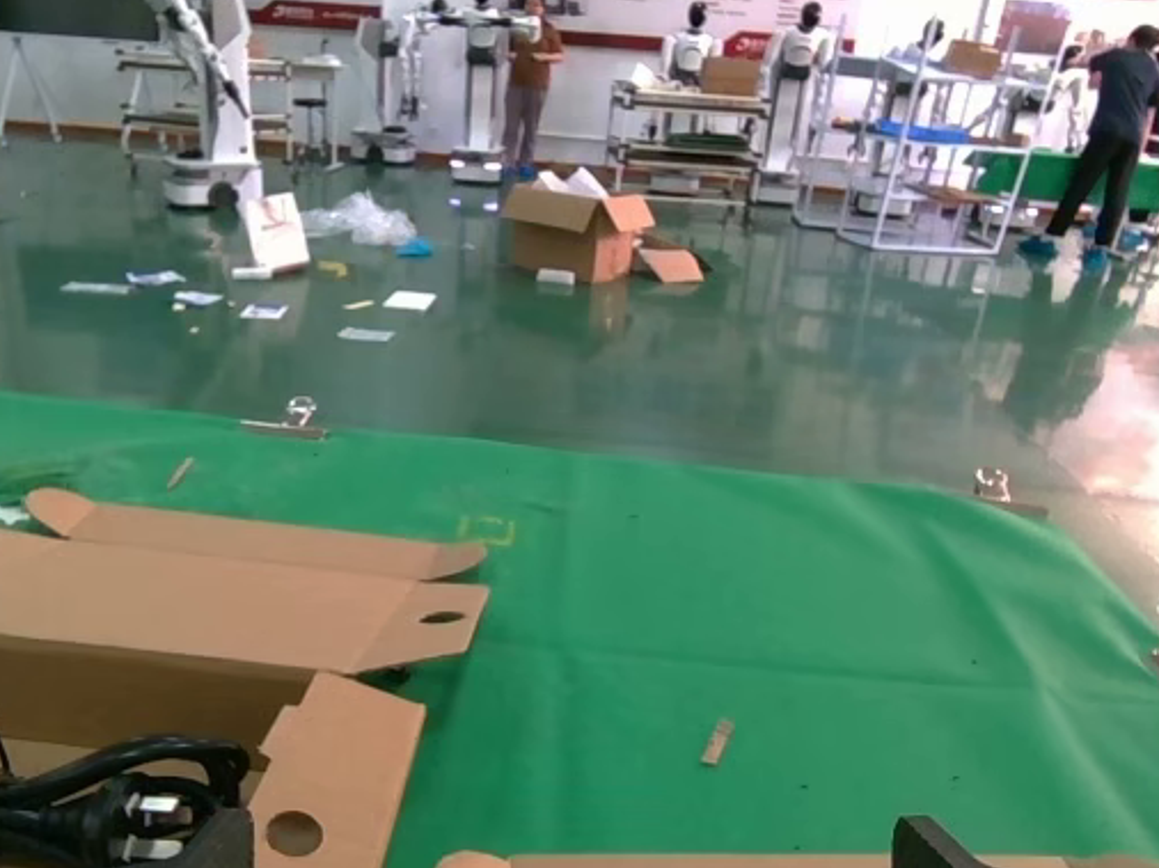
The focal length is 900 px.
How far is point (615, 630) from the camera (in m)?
0.529
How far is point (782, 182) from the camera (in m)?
5.421
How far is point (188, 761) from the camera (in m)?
0.363
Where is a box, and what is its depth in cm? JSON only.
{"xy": [564, 230], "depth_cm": 403.6}
